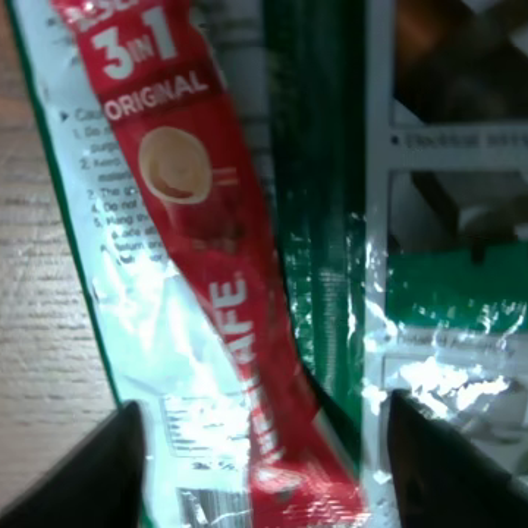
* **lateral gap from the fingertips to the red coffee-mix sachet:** 18 millimetres left
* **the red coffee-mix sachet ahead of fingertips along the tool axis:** 20 millimetres
